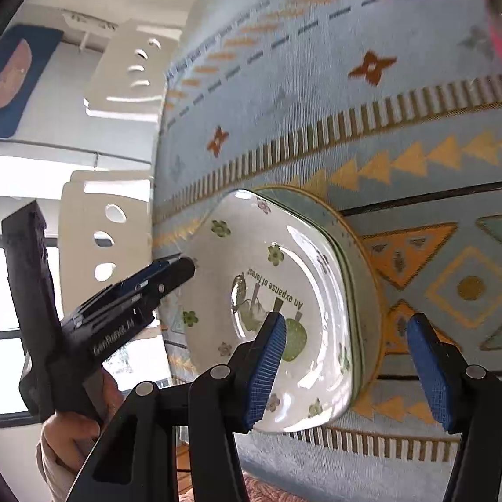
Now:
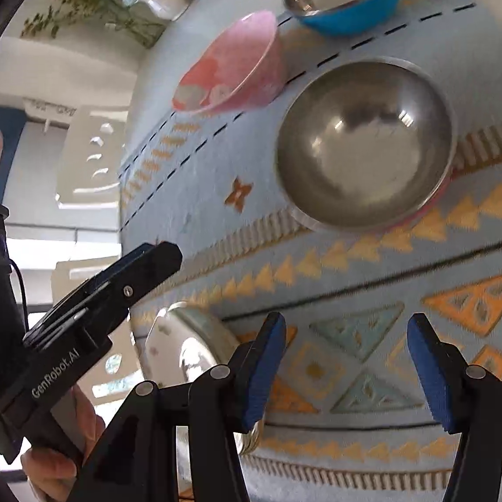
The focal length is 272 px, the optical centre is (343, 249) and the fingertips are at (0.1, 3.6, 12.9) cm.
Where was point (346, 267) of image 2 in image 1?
out of view
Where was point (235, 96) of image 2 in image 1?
out of view
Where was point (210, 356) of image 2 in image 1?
[319, 251]
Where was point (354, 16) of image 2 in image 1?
out of view
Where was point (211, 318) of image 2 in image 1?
[322, 207]
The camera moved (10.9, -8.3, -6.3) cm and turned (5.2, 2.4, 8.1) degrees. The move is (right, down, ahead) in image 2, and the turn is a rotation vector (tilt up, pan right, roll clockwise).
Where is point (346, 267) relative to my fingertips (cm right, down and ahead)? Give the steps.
In image 1: out of view, so can't triangulate
Depth by eye ≈ 22.1 cm
Right of the camera = (x - centre x) * depth / focal length = (346 - 343) * 22.1 / 272 = 0.2 cm
Down from the camera = (y - centre y) * depth / focal length = (267 - 249) * 22.1 / 272 = 1.5 cm
From the fingertips = (right, down, depth) - fingertips = (0.2, 1.5, 22.1) - (0.1, 3.6, 12.9) = (0.1, -2.1, 9.2) cm
Would closing now pinch that exact spot? no
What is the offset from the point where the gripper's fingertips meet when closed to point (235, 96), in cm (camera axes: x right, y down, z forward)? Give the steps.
In image 1: out of view, so can't triangulate
Depth by eye ≈ 20.7 cm
Right of the camera ≈ -10.0 cm
Down from the camera ≈ -14.2 cm
From the fingertips = (right, down, depth) - fingertips = (-10.0, -14.2, 20.7) - (0.1, 3.6, 12.9) = (-10.1, -17.8, 7.8) cm
Would closing now pinch that exact spot? no
